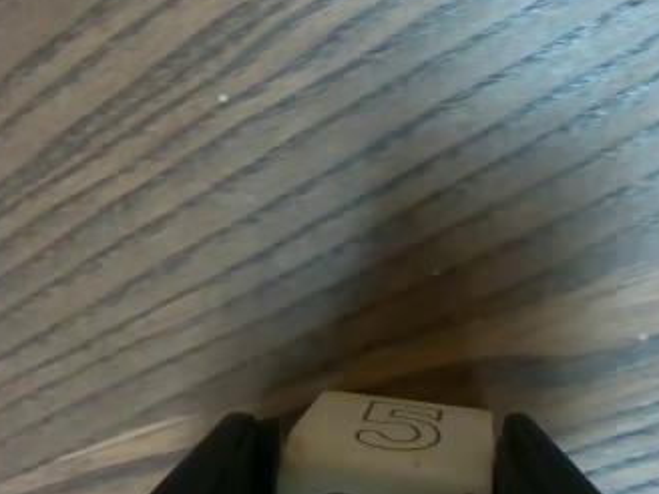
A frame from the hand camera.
Q1. Depth of pixel (x=491, y=131) from the viewer? Roughly is fine. Write numbers in words.
A1. one hundred eleven millimetres

Q2. Depth of pixel (x=51, y=380) from the viewer? Roughly is fine. Write numbers in words.
A2. one hundred thirty-eight millimetres

Q3. Depth of pixel (x=324, y=201) from the viewer? Roughly is fine. Write numbers in words.
A3. one hundred twenty millimetres

Q4. Depth of pixel (x=99, y=193) from the viewer? Roughly is fine. Write numbers in words.
A4. one hundred thirty-one millimetres

Q5. Depth of pixel (x=541, y=191) from the viewer? Roughly is fine. Write numbers in words.
A5. one hundred ten millimetres

Q6. Depth of pixel (x=609, y=129) from the viewer? Roughly is fine. Write numbers in words.
A6. one hundred six millimetres

